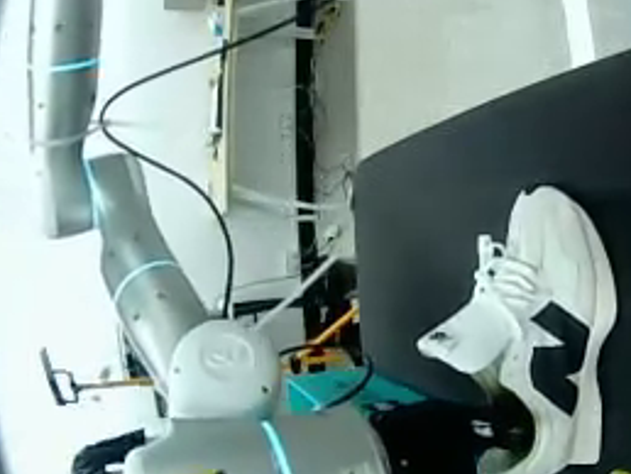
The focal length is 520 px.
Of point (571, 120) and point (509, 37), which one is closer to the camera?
point (571, 120)

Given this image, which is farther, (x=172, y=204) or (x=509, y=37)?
(x=172, y=204)

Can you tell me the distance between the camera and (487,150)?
599 mm

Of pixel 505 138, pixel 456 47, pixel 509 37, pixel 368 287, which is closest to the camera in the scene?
pixel 505 138

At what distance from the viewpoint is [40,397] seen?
293.3 cm

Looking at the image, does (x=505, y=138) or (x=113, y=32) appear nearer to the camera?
(x=505, y=138)

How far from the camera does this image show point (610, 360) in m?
0.416

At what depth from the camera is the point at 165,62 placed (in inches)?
133.59

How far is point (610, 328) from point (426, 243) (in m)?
0.362

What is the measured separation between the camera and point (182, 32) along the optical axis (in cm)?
344.1

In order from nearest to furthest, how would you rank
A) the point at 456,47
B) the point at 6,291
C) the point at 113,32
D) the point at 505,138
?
1. the point at 505,138
2. the point at 456,47
3. the point at 6,291
4. the point at 113,32

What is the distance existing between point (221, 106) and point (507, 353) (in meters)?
2.797

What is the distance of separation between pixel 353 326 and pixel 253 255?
3.069 ft

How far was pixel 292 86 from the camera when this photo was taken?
363.6cm

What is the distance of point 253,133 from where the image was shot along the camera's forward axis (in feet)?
11.587

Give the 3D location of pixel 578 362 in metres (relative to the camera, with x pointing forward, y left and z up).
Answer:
(0.413, -0.236, -0.112)

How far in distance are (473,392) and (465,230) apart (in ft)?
0.712

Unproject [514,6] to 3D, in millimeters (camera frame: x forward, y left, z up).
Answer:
(1584, -654, 834)

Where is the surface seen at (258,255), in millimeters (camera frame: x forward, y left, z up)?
(3476, 389, -118)

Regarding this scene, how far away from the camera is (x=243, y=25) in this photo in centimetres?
342.8

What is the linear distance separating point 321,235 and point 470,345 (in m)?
3.088

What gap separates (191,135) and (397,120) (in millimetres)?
1536

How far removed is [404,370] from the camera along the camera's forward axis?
32.58 inches
